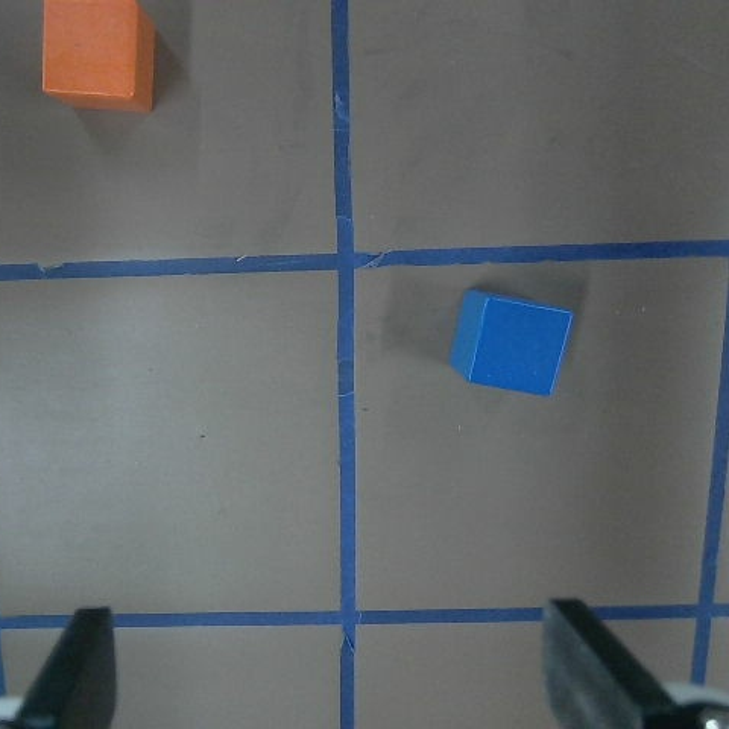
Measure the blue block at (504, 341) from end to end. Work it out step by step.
Physical span ≈ 6.0 cm
Endpoints: (457, 331), (562, 355)
Span in pixels = √((562 - 457)² + (355 - 331)²) = 108 px
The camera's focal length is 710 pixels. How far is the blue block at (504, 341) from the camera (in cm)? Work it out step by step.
Distance from the camera = focal length × physical span / span in pixels = 710 × 6.0 / 108 = 39.4 cm
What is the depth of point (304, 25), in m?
0.41
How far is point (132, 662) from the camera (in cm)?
49.0
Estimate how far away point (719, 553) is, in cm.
46.2
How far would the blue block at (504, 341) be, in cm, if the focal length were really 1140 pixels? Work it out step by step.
Distance from the camera = focal length × physical span / span in pixels = 1140 × 6.0 / 108 = 63.3 cm
